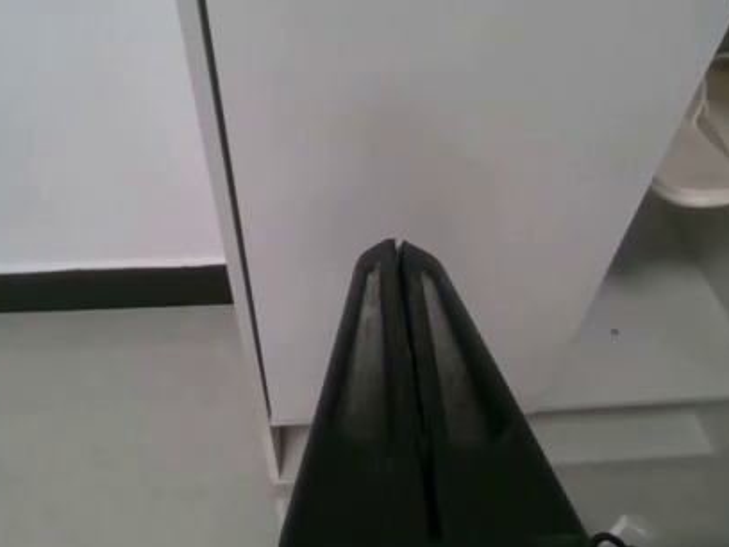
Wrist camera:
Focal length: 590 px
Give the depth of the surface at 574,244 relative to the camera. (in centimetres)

38.2 cm

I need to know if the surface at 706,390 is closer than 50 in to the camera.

yes

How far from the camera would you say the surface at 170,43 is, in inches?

21.4 in

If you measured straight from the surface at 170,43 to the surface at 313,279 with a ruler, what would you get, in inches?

12.1 in

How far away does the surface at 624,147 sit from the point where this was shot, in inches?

13.0 in

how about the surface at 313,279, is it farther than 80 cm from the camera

no

